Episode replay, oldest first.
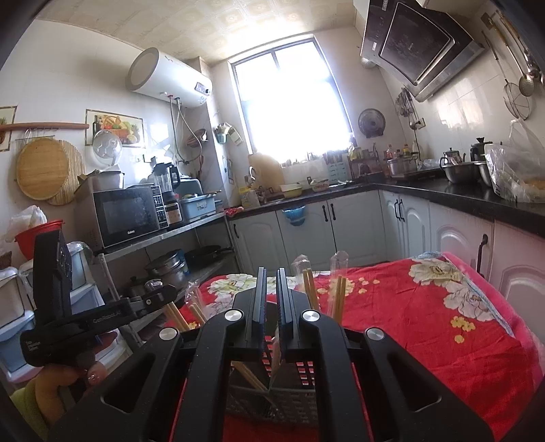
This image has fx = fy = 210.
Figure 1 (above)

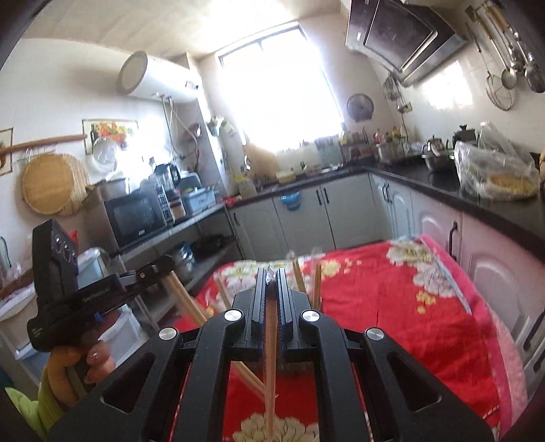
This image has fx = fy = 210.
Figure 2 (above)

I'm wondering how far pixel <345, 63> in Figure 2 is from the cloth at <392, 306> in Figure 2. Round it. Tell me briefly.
I get 8 feet.
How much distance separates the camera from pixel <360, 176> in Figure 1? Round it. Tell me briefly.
The depth is 6 feet.
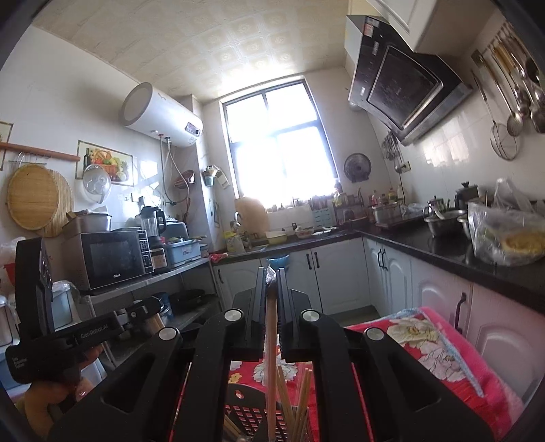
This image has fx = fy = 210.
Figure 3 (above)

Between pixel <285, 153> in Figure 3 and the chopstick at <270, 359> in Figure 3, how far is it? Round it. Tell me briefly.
Around 8 feet, point to point.
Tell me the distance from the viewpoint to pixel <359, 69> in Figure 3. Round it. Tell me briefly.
Roughly 3 feet from the viewpoint.
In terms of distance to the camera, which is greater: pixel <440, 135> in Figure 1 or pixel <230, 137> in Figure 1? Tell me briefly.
Pixel <230, 137> in Figure 1 is the more distant one.
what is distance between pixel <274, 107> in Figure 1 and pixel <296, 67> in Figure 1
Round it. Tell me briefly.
~2 feet
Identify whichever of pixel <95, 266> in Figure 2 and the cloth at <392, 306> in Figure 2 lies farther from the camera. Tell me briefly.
Pixel <95, 266> in Figure 2, by depth.
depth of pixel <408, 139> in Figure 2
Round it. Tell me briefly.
The camera is 5 feet from pixel <408, 139> in Figure 2.
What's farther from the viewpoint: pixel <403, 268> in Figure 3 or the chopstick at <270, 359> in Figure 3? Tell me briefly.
Farther: pixel <403, 268> in Figure 3
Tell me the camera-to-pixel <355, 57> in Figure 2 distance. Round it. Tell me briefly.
It's roughly 5 feet from the lens.
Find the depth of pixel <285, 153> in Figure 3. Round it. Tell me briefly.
Around 7 feet.
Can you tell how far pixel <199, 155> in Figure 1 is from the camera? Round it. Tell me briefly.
It's about 6 feet away.
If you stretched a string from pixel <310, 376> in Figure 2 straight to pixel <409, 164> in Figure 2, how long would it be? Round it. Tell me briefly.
approx 4 feet
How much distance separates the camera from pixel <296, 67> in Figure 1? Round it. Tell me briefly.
Depth: 6 feet.
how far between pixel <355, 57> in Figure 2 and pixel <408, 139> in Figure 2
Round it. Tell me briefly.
Roughly 4 feet in a straight line.
